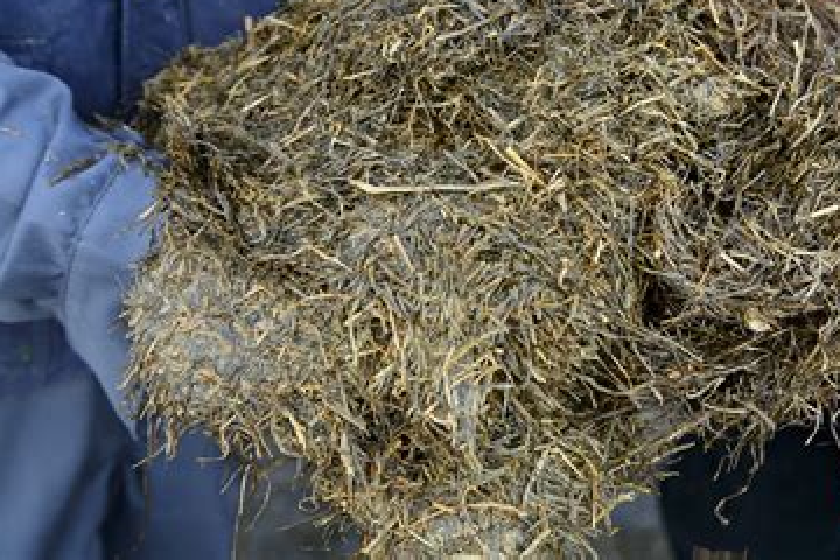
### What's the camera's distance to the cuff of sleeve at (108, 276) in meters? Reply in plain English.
The cuff of sleeve at (108, 276) lies at roughly 0.948 m from the camera.

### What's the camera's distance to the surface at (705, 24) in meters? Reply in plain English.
The surface at (705, 24) lies at roughly 0.958 m from the camera.

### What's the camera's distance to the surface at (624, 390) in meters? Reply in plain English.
The surface at (624, 390) lies at roughly 0.892 m from the camera.

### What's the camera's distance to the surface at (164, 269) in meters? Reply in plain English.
The surface at (164, 269) lies at roughly 0.915 m from the camera.

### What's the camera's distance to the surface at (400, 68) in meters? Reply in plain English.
The surface at (400, 68) lies at roughly 0.949 m from the camera.

